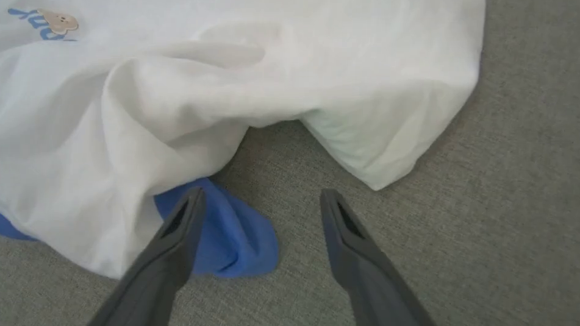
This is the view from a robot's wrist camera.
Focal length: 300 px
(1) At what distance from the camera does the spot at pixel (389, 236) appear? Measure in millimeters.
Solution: 147 mm from the camera.
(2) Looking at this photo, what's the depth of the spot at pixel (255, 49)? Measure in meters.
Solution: The camera is 0.167 m from the spot at pixel (255, 49).
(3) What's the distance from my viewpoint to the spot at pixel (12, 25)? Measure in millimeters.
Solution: That's 166 mm.
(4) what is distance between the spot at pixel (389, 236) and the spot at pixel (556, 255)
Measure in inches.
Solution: Approximately 3.1 in.
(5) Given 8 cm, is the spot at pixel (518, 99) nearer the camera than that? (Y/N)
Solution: N
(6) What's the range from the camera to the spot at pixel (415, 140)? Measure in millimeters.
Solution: Maybe 149 mm.
